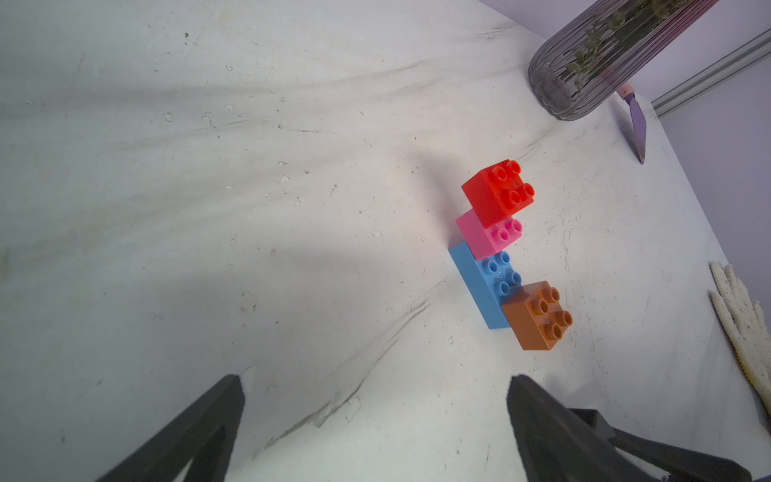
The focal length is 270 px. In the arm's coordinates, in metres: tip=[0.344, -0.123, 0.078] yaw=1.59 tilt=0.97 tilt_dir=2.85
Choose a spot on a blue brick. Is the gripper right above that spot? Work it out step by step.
Blue brick: at (480, 283)
Where the gripper would land: (333, 384)
Gap right in the picture ≈ 0.099 m
Gap up in the picture ≈ 0.059 m
Picture right, in the arm's axes = (cos(yaw), sin(yaw)) = (cos(1.59), sin(1.59)) = (-0.019, 1.000)
Picture up, in the arm's axes = (-sin(yaw), cos(yaw)) = (-1.000, -0.019)
Move = gap right × picture right + gap up × picture up = 0.099 × (-0.019, 1.000) + 0.059 × (-1.000, -0.019) = (-0.061, 0.098) m
New position = tip + move = (0.344, -0.123) + (-0.061, 0.098) = (0.283, -0.025) m
Length of the move = √((-0.061)² + 0.098²) = 0.115 m
Lined up (within 0.02 m)? 0.115 ≥ 0.02, so no
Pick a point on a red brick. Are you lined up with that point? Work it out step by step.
Red brick: at (494, 192)
Where the gripper would land: (333, 384)
Gap right in the picture ≈ 0.077 m
Gap up in the picture ≈ 0.099 m
Picture right, in the arm's axes = (cos(yaw), sin(yaw)) = (cos(1.59), sin(1.59)) = (-0.019, 1.000)
Picture up, in the arm's axes = (-sin(yaw), cos(yaw)) = (-1.000, -0.019)
Move = gap right × picture right + gap up × picture up = 0.077 × (-0.019, 1.000) + 0.099 × (-1.000, -0.019) = (-0.100, 0.075) m
New position = tip + move = (0.344, -0.123) + (-0.100, 0.075) = (0.244, -0.048) m
Length of the move = √((-0.100)² + 0.075²) = 0.125 m
Lined up (within 0.02 m)? 0.125 ≥ 0.02, so no
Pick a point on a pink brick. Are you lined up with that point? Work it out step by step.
Pink brick: at (480, 233)
Where the gripper would land: (333, 384)
Gap right in the picture ≈ 0.084 m
Gap up in the picture ≈ 0.083 m
Picture right, in the arm's axes = (cos(yaw), sin(yaw)) = (cos(1.59), sin(1.59)) = (-0.019, 1.000)
Picture up, in the arm's axes = (-sin(yaw), cos(yaw)) = (-1.000, -0.019)
Move = gap right × picture right + gap up × picture up = 0.084 × (-0.019, 1.000) + 0.083 × (-1.000, -0.019) = (-0.085, 0.082) m
New position = tip + move = (0.344, -0.123) + (-0.085, 0.082) = (0.259, -0.041) m
Length of the move = √((-0.085)² + 0.082²) = 0.118 m
Lined up (within 0.02 m)? 0.118 ≥ 0.02, so no
